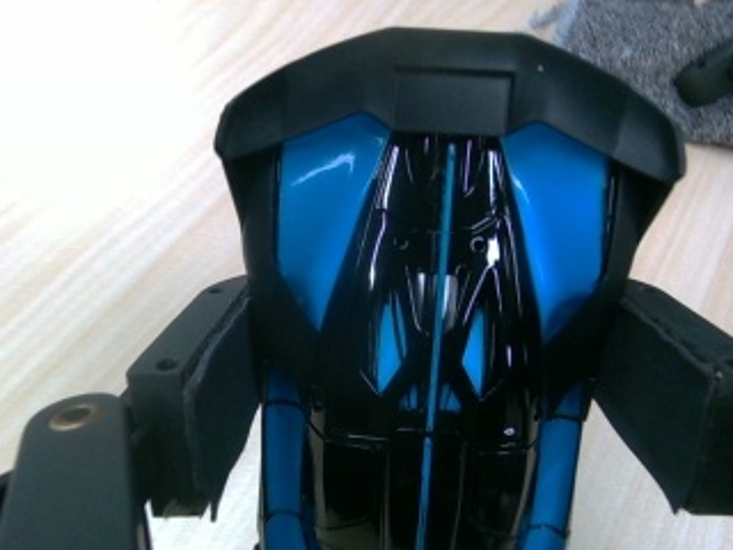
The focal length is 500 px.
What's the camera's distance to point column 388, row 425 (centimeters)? about 8 centimeters
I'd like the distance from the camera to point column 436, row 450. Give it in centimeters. about 8 centimeters
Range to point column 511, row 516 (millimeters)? about 83 millimeters
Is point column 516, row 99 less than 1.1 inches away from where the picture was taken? no
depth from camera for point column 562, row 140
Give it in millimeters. about 73 millimeters
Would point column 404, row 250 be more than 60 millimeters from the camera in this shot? yes
